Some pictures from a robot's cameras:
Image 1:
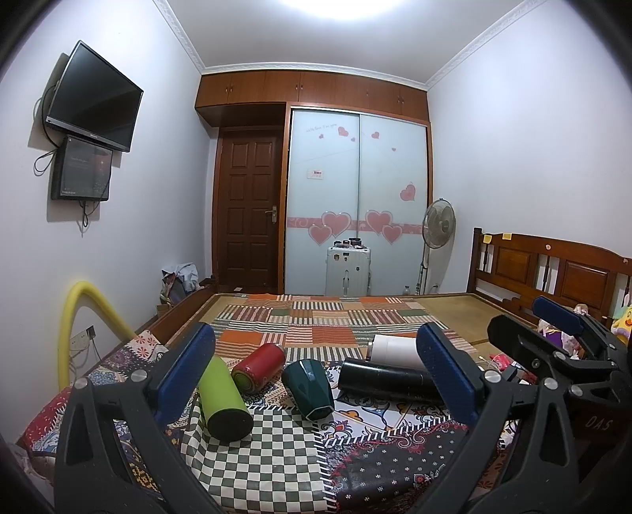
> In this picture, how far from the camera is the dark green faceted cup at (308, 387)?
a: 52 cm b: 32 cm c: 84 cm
b
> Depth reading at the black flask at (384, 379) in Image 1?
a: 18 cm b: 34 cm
b
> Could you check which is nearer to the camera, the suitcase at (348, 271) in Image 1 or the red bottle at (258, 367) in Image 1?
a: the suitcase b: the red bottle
b
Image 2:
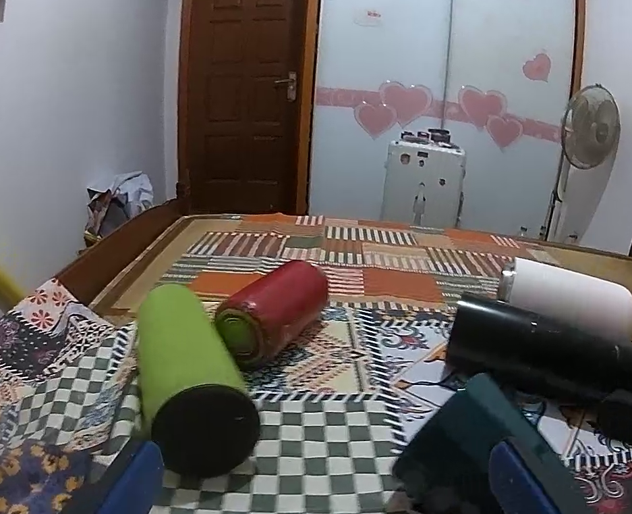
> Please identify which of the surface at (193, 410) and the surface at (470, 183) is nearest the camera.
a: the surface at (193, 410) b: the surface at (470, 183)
a
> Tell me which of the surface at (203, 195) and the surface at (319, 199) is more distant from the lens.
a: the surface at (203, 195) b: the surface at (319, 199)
a
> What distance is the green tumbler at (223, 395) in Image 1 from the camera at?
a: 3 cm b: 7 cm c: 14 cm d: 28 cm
d
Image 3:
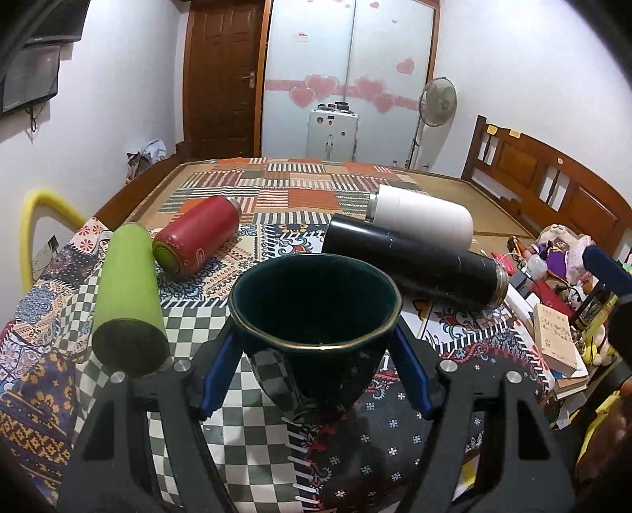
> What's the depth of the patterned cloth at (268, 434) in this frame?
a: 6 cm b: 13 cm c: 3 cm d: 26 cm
b
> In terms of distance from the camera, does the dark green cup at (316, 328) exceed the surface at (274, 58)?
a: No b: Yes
a
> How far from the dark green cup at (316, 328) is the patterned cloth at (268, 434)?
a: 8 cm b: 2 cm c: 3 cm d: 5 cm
a
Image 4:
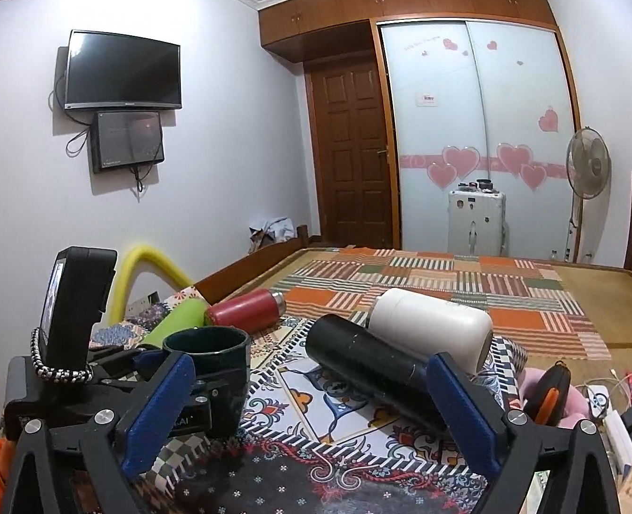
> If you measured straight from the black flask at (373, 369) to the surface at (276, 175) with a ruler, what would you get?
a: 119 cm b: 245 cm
b
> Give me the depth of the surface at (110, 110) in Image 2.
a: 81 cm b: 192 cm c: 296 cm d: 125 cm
b
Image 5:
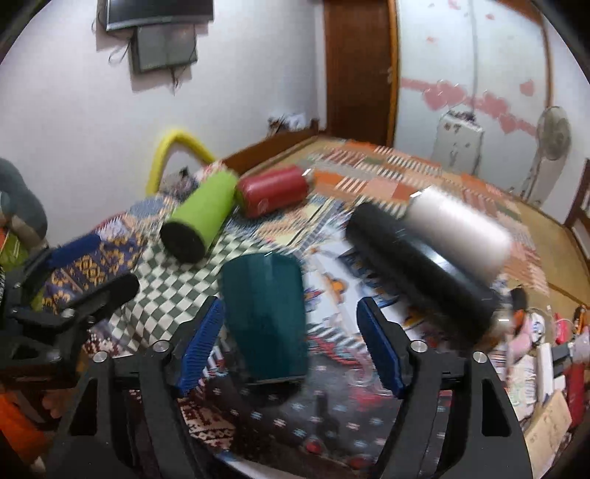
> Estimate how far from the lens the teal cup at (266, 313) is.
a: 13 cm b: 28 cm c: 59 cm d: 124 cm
a
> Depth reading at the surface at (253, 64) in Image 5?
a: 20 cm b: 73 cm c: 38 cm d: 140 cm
d
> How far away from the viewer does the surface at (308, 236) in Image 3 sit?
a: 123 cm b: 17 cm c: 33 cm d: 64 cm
c
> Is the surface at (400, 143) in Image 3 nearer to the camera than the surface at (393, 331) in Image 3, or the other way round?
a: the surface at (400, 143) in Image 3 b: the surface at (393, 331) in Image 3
b
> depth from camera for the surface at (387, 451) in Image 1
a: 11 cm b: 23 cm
b
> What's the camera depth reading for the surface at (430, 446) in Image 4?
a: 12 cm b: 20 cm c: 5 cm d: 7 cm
b
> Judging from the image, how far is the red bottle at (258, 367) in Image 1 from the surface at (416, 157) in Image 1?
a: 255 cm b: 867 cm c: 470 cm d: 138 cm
a
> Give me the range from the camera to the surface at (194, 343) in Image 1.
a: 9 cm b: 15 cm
a
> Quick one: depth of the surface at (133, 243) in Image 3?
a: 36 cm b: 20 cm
b
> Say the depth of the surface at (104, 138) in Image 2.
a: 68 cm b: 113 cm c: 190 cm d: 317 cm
c
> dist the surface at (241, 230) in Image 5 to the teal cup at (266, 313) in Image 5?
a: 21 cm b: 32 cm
a
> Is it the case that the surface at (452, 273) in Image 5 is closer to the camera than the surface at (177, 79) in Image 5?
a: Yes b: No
a
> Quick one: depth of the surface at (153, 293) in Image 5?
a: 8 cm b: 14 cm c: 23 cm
c
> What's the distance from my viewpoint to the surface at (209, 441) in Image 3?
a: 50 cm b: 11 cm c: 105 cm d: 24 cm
b
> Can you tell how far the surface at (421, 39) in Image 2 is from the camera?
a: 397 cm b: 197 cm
b
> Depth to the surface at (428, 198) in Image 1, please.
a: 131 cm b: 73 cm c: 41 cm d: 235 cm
d
